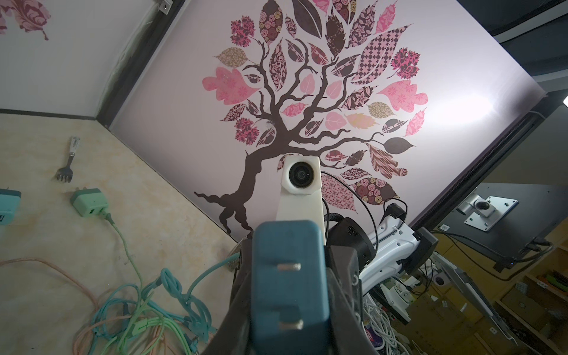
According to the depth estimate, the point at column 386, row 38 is 59.3 cm from the camera.
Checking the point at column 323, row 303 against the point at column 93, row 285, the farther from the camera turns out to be the point at column 93, row 285.
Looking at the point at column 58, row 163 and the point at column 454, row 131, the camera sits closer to the point at column 58, row 163.
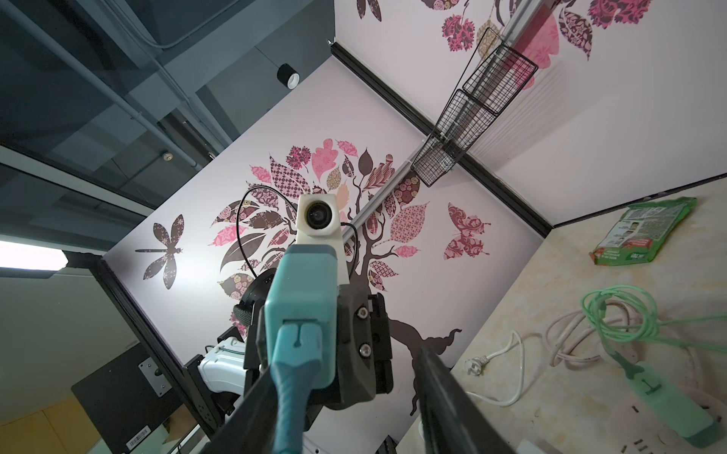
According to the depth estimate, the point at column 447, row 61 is 67.9 cm from the camera.
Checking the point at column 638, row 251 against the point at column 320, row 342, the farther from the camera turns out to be the point at column 638, row 251.
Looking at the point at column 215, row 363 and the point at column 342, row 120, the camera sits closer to the point at column 215, row 363.
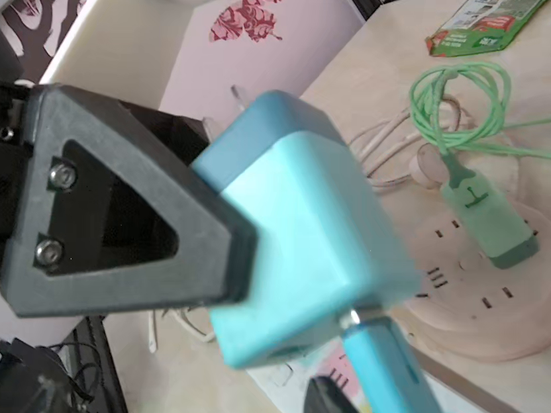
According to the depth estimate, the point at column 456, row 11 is 62.6 cm from the camera.
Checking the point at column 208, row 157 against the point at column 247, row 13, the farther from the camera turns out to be the point at column 247, row 13.
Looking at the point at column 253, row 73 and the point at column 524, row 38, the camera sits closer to the point at column 524, row 38.
